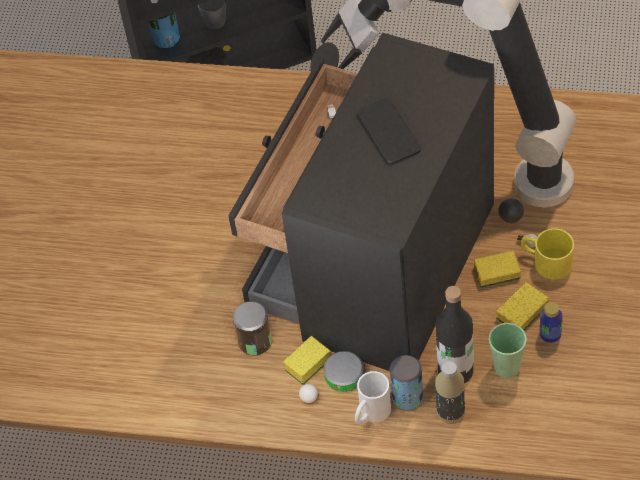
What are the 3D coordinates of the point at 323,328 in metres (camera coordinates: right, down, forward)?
(0.007, 0.188, 3.809)

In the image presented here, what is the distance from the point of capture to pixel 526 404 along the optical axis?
148.13 inches

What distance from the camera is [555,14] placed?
543.9cm

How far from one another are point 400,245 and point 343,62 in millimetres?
691

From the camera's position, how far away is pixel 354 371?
380.1 cm

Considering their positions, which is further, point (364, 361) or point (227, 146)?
point (227, 146)

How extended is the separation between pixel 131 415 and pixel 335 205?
2.265 ft

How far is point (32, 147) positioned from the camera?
4269 millimetres

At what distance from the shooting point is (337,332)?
3796mm

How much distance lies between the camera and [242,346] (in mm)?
3865

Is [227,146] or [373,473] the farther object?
[373,473]

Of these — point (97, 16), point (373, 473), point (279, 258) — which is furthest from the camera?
point (97, 16)

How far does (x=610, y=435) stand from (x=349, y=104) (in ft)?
2.850

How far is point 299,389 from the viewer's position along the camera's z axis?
150.66 inches

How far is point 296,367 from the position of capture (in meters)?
3.813

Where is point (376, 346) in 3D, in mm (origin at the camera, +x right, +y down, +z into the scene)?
(119, 224, 3772)

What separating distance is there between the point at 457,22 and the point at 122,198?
65.30 inches
